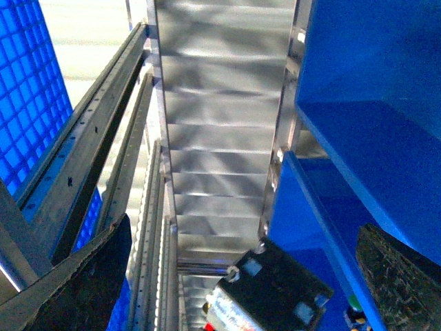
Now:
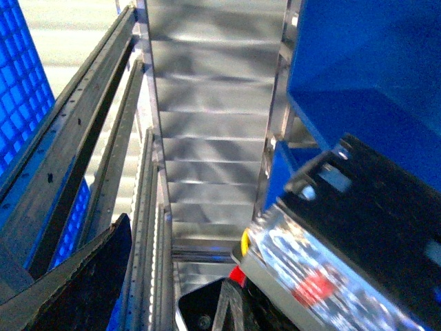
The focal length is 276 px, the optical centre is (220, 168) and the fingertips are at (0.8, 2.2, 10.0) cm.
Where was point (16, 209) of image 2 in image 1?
[40, 209]
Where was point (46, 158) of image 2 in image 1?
[67, 162]
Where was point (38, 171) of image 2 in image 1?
[60, 174]
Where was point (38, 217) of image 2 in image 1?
[58, 219]
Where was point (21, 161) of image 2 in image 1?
[43, 165]
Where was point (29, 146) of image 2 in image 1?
[51, 151]
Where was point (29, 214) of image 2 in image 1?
[51, 215]
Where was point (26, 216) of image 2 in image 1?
[48, 216]
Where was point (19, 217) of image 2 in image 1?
[43, 217]
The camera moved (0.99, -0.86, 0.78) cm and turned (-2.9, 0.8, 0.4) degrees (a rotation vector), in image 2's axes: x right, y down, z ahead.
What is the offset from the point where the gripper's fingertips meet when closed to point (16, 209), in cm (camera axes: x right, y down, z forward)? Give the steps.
In image 1: (40, 209)
Lens distortion: small
Corrected for the turn = (40, 209) rotated by (2.9, -0.8, -0.4) degrees = (36, 196)
Parallax in x = 36 - 16 = 20 px
Pixels from centre = 36 - 220 = -184 px
Depth = (focal length * move right - pixels from centre * move ahead) / parallax = (276 * 0.99 - (-184) * 0.78) / 20 = (273.24 - (-143.52)) / 20 = 416.76 / 20 = 20.8 cm
Right of the camera ≈ -15.6 cm
Down from the camera ≈ 3.2 cm
Offset = (right, down, depth) - fingertips = (-15.6, 3.2, 20.8) - (0.8, 2.2, 10.0) = (-16.4, 1.0, 10.8) cm
Between the fingers? no
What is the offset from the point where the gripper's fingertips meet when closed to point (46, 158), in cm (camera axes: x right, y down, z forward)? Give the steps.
In image 1: (67, 162)
Lens distortion: small, but the parallax is too slight for a reliable depth
Estimated depth ≈ 26.3 cm
Right of the camera ≈ -16.8 cm
Down from the camera ≈ -1.0 cm
Offset = (right, down, depth) - fingertips = (-16.8, -1.0, 26.3) - (0.8, 2.2, 10.0) = (-17.6, -3.2, 16.3) cm
Between the fingers? no
